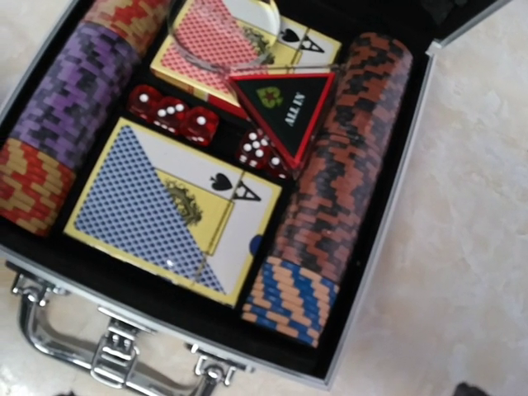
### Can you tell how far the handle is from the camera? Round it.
roughly 0.19m

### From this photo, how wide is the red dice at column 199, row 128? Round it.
roughly 0.02m

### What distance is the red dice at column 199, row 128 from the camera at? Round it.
roughly 0.22m

